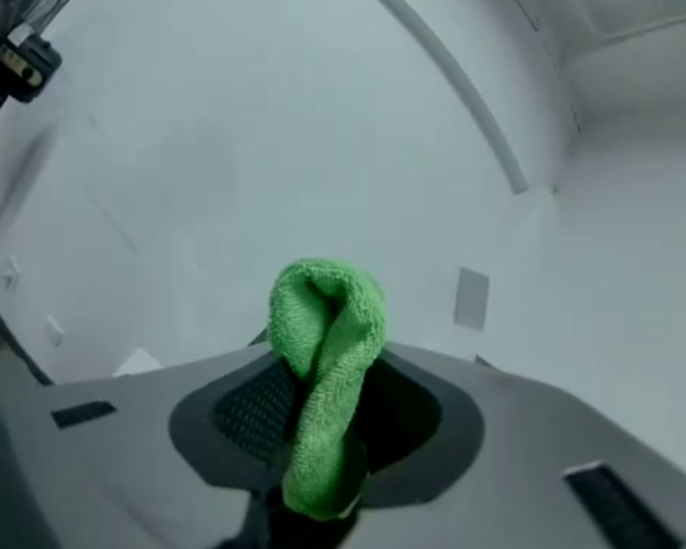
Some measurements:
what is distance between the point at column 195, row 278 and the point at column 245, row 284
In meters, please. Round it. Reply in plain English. The vector from the point at column 195, row 278 to the point at column 245, row 284 has a length of 0.15 m.
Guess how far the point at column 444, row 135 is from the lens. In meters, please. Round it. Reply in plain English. In this image, the depth of the point at column 444, row 135 is roughly 0.68 m.
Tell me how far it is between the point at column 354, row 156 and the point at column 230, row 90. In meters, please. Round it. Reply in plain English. The segment joining the point at column 354, row 156 and the point at column 230, row 90 has a length of 0.40 m.
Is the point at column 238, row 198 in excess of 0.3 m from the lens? Yes.
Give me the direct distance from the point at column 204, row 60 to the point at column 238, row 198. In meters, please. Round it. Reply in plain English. The distance of the point at column 204, row 60 from the point at column 238, row 198 is about 0.40 m.
